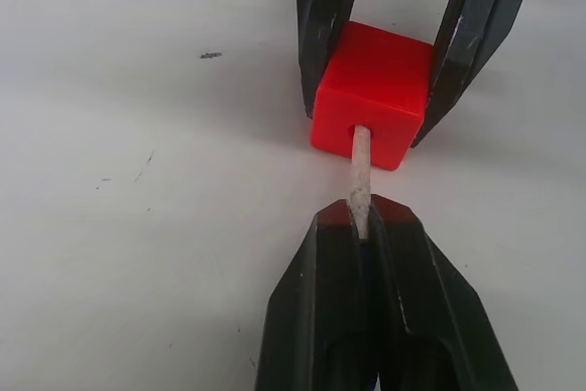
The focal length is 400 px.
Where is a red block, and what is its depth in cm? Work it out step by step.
Position in the image: (372, 96)
Edges: (321, 80), (425, 112)
Size in pixels = √((425 − 321)² + (112 − 80)²) = 109 px
True size ≈ 2.8 cm
Distance = focal length × true size / size in pixels = 400 × 2.8 / 109 = 10.3 cm
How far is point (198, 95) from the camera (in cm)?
13.0
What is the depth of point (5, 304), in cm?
9.1
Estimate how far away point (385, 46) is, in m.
0.112
